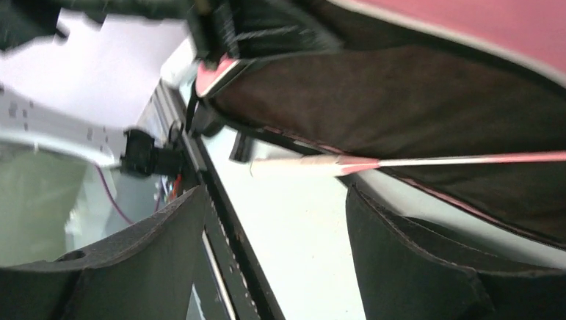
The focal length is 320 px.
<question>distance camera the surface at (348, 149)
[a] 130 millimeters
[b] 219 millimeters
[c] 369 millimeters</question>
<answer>c</answer>
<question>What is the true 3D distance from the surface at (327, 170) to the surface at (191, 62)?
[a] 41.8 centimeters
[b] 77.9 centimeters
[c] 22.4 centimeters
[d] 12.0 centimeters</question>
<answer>a</answer>
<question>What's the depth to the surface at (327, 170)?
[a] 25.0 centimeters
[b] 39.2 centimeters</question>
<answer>b</answer>
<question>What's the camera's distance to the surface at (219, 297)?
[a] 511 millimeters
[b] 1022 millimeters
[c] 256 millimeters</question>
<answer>a</answer>
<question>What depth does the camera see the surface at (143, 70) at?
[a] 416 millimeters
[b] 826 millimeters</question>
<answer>b</answer>
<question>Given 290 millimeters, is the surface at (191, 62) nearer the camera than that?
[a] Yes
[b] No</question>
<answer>b</answer>
